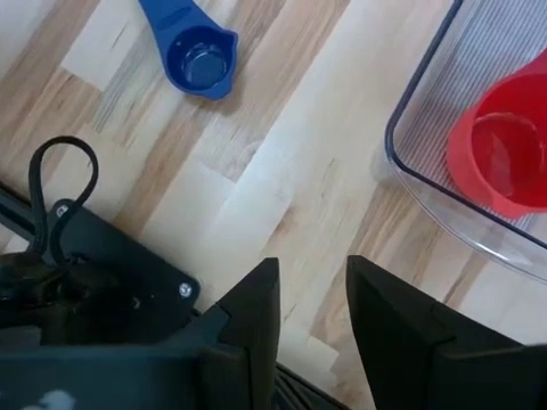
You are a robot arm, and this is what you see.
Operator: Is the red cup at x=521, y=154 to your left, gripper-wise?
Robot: No.
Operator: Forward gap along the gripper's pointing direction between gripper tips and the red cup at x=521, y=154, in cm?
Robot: Around 16.4 centimetres.
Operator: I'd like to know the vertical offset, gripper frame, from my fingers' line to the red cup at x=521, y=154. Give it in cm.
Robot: 0.3 centimetres up.
